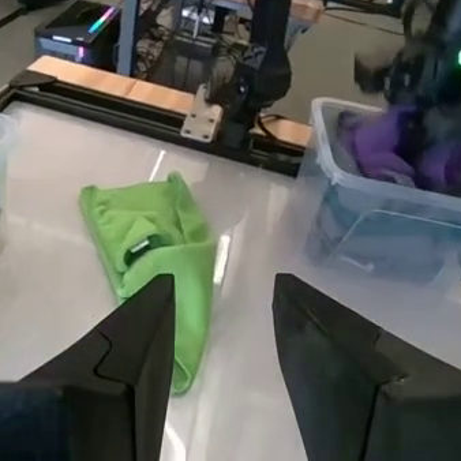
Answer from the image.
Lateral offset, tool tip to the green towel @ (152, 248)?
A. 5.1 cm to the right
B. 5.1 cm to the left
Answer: B
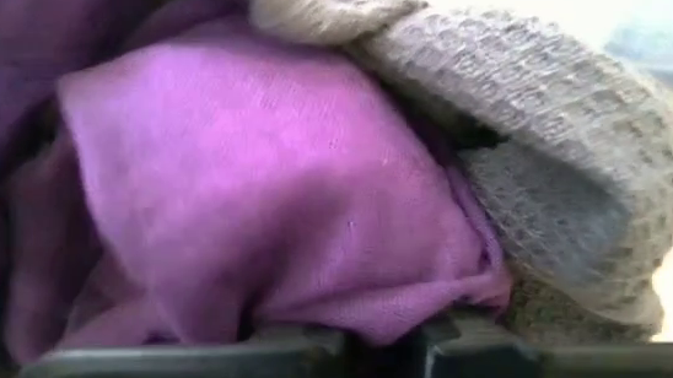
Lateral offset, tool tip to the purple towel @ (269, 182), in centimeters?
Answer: 1.9 cm to the left
